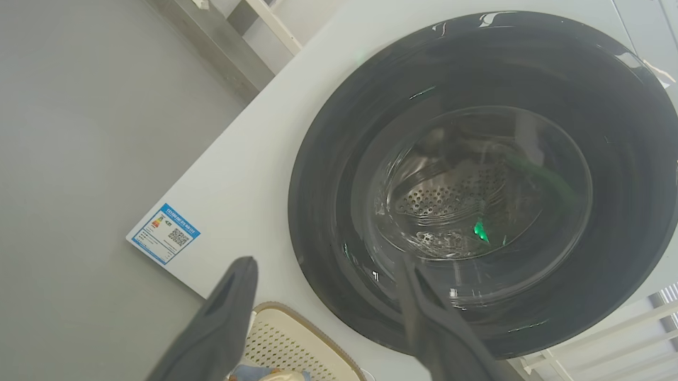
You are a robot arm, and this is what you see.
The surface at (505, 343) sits 0.505 m from the camera.
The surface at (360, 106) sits 0.382 m from the camera.
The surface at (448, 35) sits 0.337 m from the camera.
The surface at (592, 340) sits 1.512 m from the camera.
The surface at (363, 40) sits 0.374 m from the camera.
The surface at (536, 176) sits 0.452 m from the camera.
